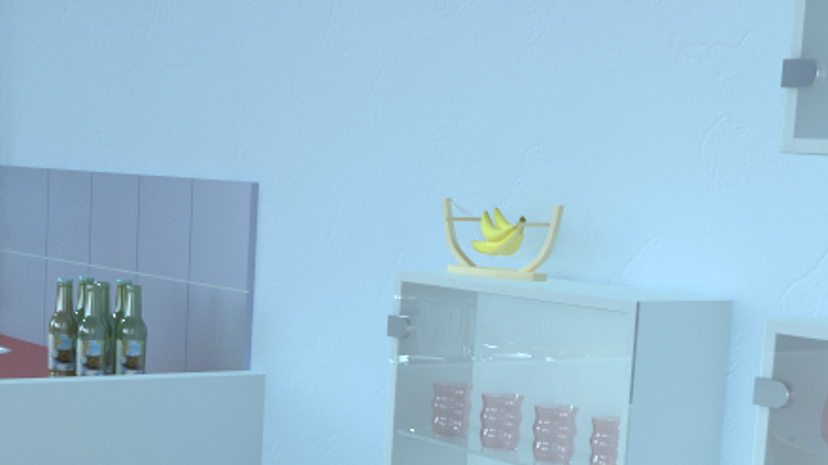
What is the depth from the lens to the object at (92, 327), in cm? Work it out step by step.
Edges: (99, 281), (93, 375)
True size across the line of sight: about 16.2 cm
Size in the image = sqrt((99 - 93)^2 + (375 - 281)^2) = 94 px
Focal length: about 1680 px
Distance from the camera = focal length * true size / size in the image = 1680 * 16.2 / 94 = 289.5 cm
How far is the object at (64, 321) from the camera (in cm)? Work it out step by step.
Edges: (62, 279), (62, 376)
True size across the line of sight: about 17.0 cm
Size in the image = 376 - 279 = 97 px
Distance from the camera = focal length * true size / size in the image = 1680 * 17.0 / 97 = 294.4 cm
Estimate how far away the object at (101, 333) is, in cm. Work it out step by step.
Edges: (100, 280), (100, 374)
True size across the line of sight: about 16.3 cm
Size in the image = 374 - 280 = 94 px
Distance from the camera = focal length * true size / size in the image = 1680 * 16.3 / 94 = 291.3 cm
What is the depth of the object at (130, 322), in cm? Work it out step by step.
Edges: (132, 282), (130, 374)
True size across the line of sight: about 15.8 cm
Size in the image = sqrt((132 - 130)^2 + (374 - 282)^2) = 92 px
Distance from the camera = focal length * true size / size in the image = 1680 * 15.8 / 92 = 288.5 cm
